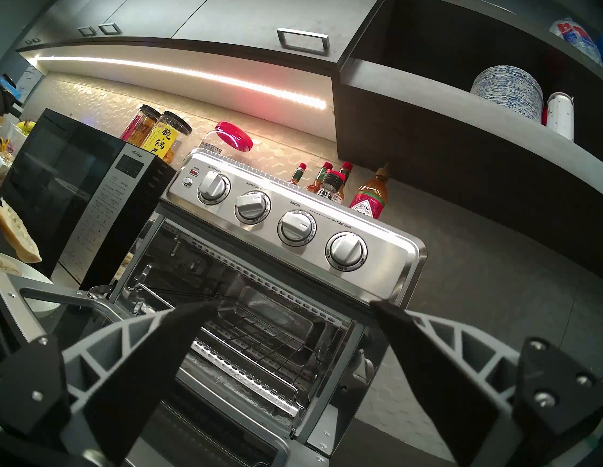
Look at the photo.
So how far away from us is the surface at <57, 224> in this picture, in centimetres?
41.4 cm.
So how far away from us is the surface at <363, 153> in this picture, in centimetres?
69.1 cm.
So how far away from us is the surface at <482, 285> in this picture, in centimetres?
63.6 cm.
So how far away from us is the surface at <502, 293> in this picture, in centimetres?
62.1 cm.
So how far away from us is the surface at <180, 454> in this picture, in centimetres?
26.4 cm.
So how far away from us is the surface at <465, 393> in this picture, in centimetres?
5.9 cm.
